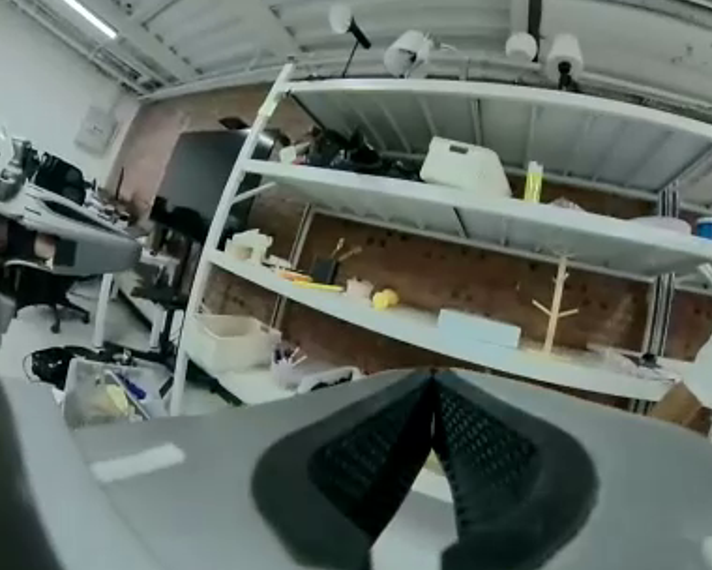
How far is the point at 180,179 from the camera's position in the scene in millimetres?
1820

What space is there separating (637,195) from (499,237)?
772 mm

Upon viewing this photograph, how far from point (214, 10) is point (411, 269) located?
282.1 centimetres

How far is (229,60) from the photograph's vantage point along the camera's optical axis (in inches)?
100.62

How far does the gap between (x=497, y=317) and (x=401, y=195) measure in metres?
0.80

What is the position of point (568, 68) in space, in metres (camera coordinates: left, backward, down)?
(-0.754, -0.655, -0.800)

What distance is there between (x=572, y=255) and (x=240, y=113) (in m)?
2.81

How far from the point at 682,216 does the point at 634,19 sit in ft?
3.32

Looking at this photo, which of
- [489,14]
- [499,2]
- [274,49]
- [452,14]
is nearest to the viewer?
[499,2]

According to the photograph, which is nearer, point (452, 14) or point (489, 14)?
point (489, 14)

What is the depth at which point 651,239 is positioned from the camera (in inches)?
18.93

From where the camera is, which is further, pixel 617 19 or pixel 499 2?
pixel 499 2

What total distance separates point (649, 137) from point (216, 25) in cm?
342.2

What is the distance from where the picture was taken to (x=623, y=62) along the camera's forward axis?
731 mm

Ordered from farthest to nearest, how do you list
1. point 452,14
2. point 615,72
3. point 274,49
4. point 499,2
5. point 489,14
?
point 274,49, point 452,14, point 489,14, point 499,2, point 615,72

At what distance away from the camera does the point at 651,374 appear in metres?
0.49

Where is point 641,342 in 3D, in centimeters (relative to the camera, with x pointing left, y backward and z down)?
(-127.1, -89.5, 34.0)

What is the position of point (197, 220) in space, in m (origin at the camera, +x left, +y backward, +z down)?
(0.959, -1.652, -0.349)

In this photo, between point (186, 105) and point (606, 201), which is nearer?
point (606, 201)

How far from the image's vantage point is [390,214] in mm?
1318

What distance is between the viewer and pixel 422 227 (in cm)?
138.0

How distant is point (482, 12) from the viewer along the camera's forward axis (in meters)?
1.10

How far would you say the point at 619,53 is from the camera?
27.44 inches
